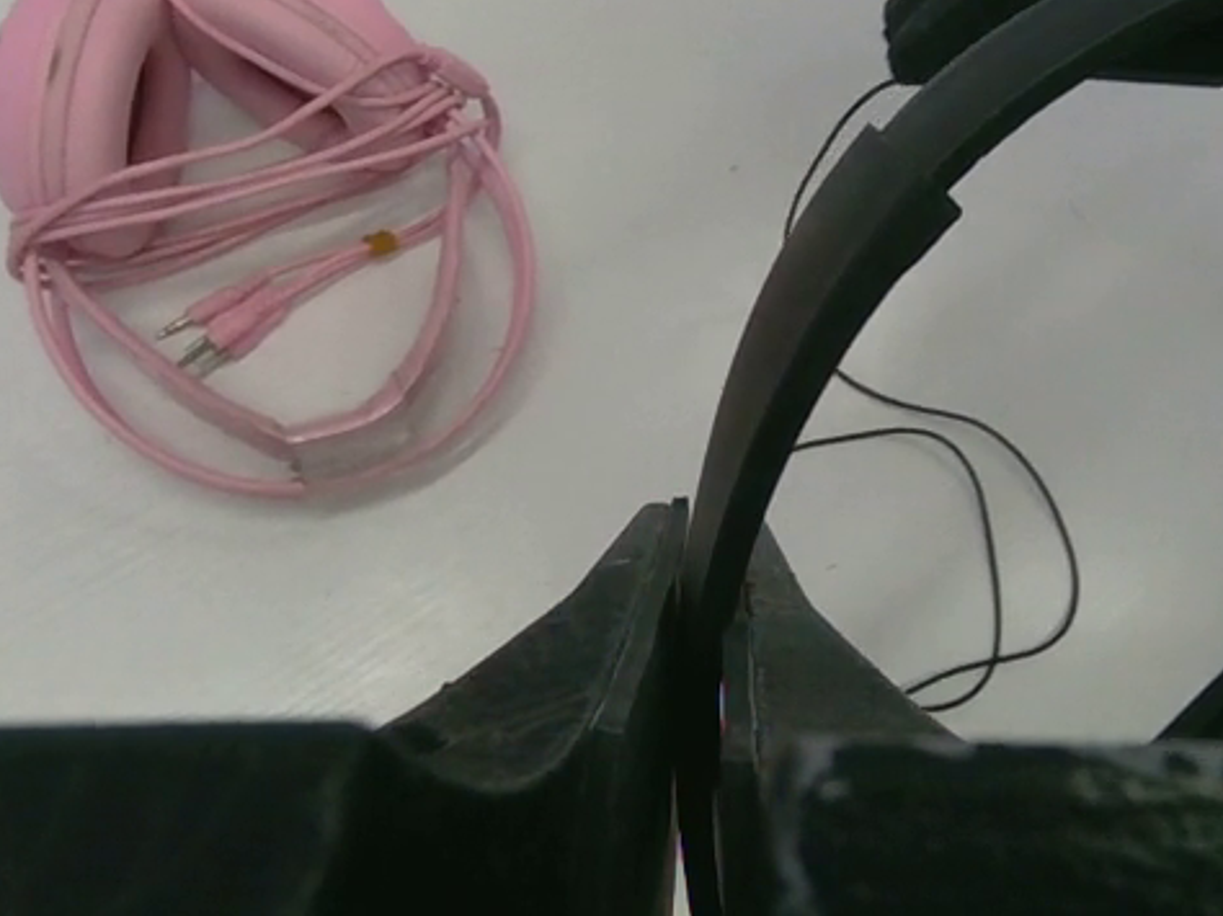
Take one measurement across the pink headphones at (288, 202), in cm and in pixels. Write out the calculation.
Actual span ≈ 17.5 cm
Edge pixels: (19, 279), (495, 143)
Span in the image = √((495 - 19)² + (279 - 143)²) = 495 px
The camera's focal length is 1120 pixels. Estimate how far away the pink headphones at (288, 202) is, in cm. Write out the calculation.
Distance = focal length · actual span / span in the image = 1120 · 17.5 / 495 = 39.6 cm
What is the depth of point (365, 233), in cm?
47.6
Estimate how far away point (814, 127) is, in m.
0.558
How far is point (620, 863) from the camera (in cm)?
6.9
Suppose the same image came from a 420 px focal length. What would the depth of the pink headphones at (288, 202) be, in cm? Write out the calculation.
Distance = focal length · actual span / span in the image = 420 · 17.5 / 495 = 14.8 cm
